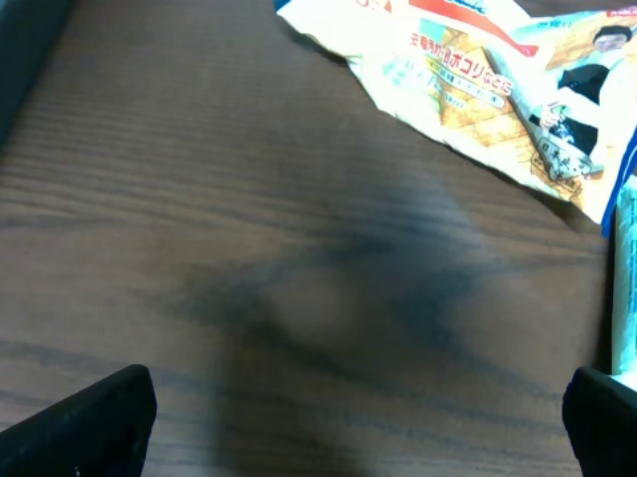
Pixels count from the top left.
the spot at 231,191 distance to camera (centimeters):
23
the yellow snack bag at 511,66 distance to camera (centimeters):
20
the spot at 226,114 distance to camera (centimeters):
25
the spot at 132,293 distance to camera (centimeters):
21
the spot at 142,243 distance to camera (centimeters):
22
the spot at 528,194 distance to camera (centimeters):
23
